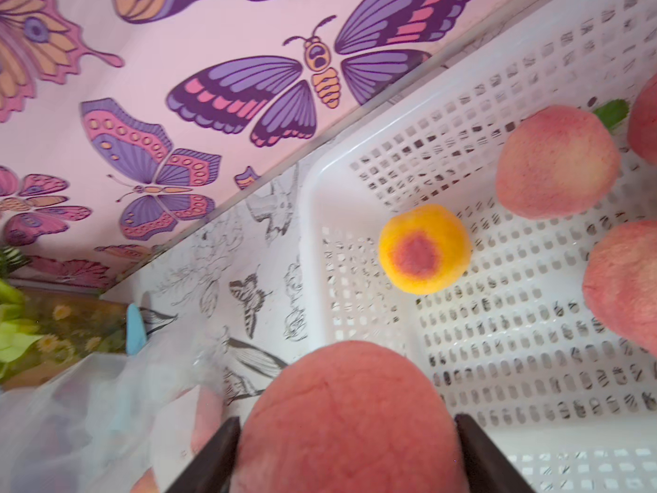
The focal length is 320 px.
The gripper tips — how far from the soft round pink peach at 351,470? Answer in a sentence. The fingertips are 32 millimeters from the soft round pink peach at 351,470.
